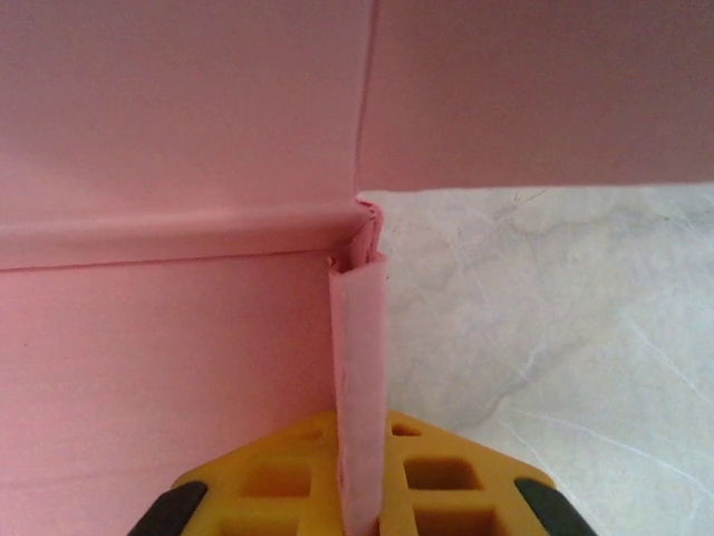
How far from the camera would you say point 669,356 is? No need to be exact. Estimated at 10 cm.
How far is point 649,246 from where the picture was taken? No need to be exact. Roughly 10 cm from the viewpoint.
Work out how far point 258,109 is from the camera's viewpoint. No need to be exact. 9 cm from the camera.
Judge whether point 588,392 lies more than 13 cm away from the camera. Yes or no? no
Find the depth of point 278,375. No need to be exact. Approximately 9 cm.
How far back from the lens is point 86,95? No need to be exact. Maybe 8 cm.
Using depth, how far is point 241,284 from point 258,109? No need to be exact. It's about 4 cm.
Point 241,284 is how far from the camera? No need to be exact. The depth is 9 cm.
